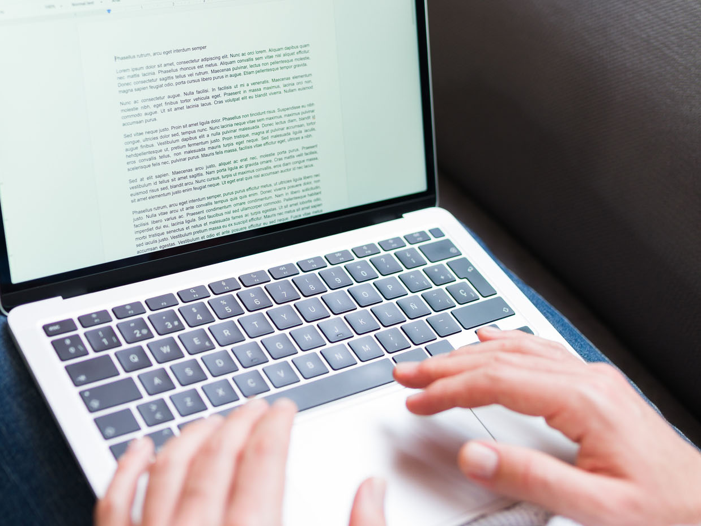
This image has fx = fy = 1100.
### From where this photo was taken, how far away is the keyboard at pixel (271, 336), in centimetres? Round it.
around 66 cm

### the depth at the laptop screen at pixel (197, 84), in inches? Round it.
around 27 in

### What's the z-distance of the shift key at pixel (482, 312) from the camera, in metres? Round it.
around 0.71 m

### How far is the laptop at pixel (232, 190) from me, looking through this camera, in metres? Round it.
around 0.71 m

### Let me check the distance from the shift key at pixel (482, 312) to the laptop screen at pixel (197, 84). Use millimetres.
around 233 mm

